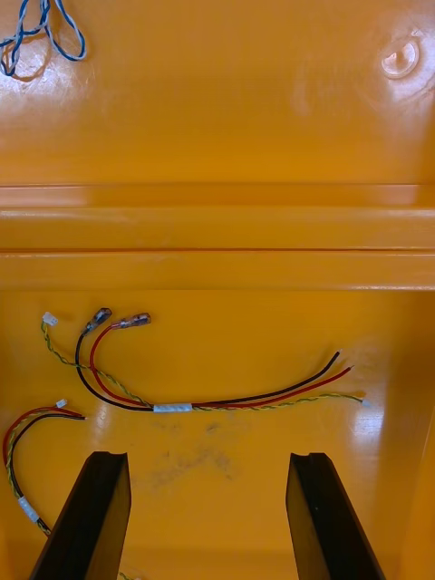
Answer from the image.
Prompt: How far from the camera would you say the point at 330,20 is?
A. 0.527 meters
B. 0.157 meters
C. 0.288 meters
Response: B

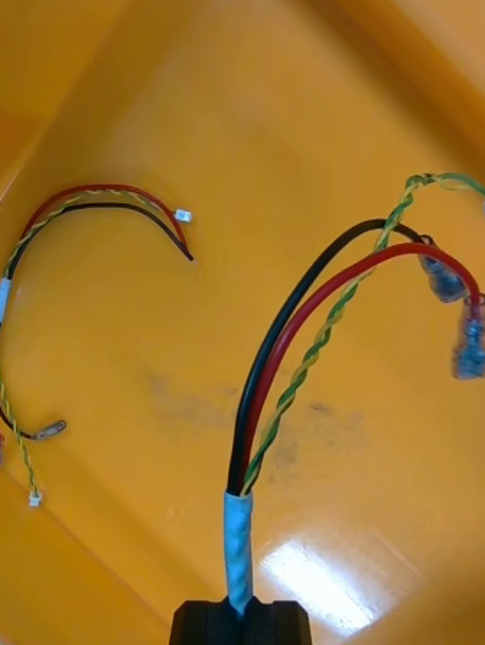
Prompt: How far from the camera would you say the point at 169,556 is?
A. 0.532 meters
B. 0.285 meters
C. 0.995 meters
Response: B

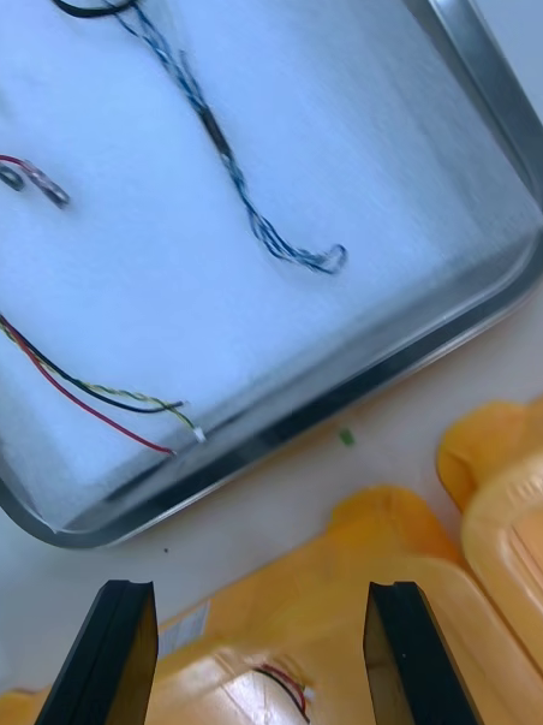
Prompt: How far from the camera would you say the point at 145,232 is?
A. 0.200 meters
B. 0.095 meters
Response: A

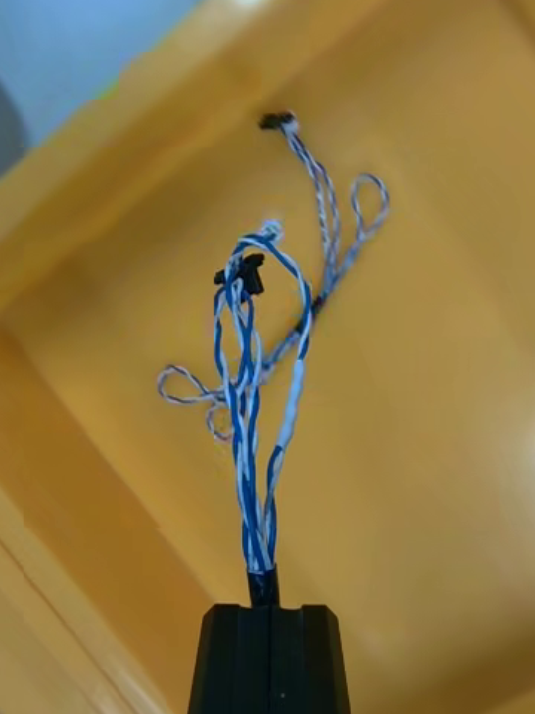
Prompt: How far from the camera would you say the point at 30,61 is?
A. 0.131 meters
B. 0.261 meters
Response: B

